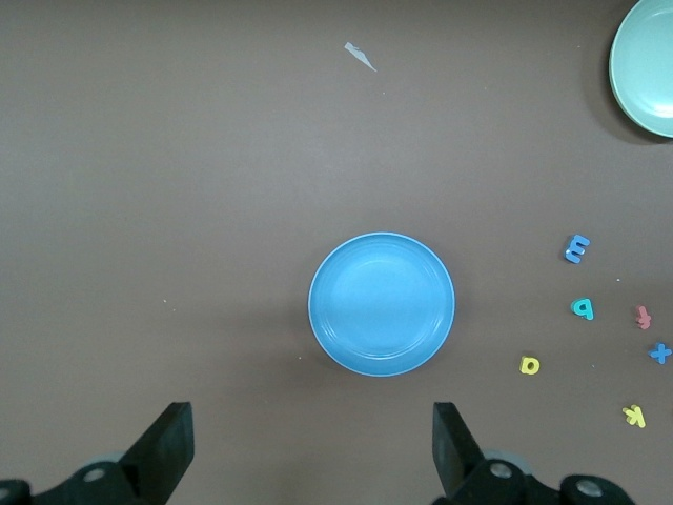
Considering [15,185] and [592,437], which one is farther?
[592,437]

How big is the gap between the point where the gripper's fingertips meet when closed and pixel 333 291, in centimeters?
39.8

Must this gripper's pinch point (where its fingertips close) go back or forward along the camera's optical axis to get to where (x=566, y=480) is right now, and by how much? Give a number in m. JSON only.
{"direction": "back", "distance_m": 0.064}

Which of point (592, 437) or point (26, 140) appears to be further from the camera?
point (592, 437)

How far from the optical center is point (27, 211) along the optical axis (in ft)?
1.83

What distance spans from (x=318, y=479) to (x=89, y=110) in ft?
2.00

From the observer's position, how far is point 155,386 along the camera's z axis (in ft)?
1.91

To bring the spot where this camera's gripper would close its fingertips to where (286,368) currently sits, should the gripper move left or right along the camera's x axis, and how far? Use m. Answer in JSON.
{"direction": "left", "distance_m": 0.066}

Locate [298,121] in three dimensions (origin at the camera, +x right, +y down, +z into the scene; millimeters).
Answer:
(-56, -183, 549)

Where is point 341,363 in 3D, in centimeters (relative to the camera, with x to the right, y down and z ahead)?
(0.2, 14.5, 55.5)

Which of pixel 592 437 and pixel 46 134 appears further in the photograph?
pixel 592 437

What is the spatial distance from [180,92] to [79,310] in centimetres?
33.6

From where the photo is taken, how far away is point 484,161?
0.56 metres

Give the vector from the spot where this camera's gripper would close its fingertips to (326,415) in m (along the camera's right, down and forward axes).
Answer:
(-0.009, 0.166, 0.423)

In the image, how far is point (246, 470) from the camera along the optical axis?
594mm

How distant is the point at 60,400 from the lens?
0.58 metres

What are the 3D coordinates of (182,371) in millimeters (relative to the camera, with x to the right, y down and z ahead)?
(-225, 164, 580)

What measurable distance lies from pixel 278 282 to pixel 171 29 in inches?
14.39

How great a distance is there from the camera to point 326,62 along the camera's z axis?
21.36 inches

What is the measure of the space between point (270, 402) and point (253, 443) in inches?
2.66

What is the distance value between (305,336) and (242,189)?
0.726 feet

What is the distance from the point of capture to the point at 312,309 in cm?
54.9

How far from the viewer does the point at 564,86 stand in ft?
1.80

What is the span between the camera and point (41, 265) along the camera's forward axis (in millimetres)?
565

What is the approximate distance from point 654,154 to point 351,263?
0.44 metres
